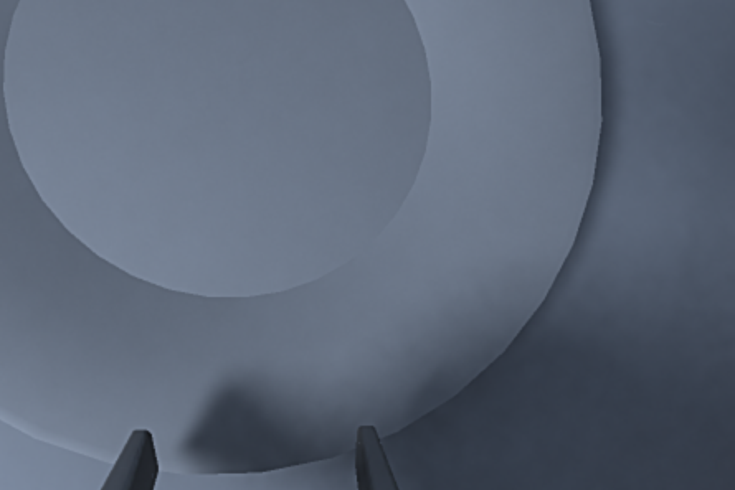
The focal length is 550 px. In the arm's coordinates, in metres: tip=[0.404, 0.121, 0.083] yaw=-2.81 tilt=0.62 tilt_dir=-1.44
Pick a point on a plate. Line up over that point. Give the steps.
Plate: pixel (208, 132)
Where the gripper would land if it went straight down: (252, 435)
Offset right in the picture: about -0.010 m
Offset up in the picture: about 0.081 m
Picture right, in the arm's axes = (cos(yaw), sin(yaw)) = (cos(-2.81), sin(-2.81)) = (-0.946, -0.326)
Picture up, in the arm's axes = (-sin(yaw), cos(yaw)) = (0.326, -0.946)
Move = offset right * picture right + offset up * picture up = -0.010 * (-0.946, -0.326) + 0.081 * (0.326, -0.946) = (0.036, -0.073) m
Goal = tip + move = (0.404, 0.121) + (0.036, -0.073) = (0.440, 0.048) m
Length of the move = sqrt(0.036^2 + (-0.073)^2) = 0.081 m
Lined up before moving (within 0.02 m)? 0.081 >= 0.02, so no
